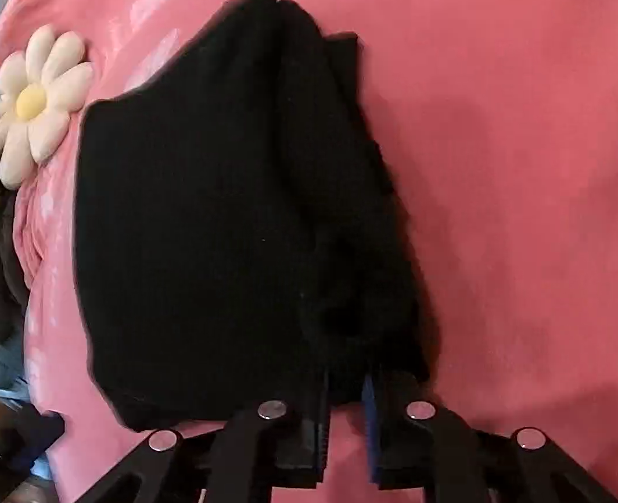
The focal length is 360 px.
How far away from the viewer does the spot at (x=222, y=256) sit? 14.5 centimetres
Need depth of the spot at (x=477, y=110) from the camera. 13.0 centimetres
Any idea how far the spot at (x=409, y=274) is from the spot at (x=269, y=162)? 6.9 centimetres
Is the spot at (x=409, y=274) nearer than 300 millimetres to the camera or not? yes
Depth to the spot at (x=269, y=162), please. 13.9 centimetres
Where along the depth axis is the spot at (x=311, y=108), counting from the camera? 14.1 centimetres
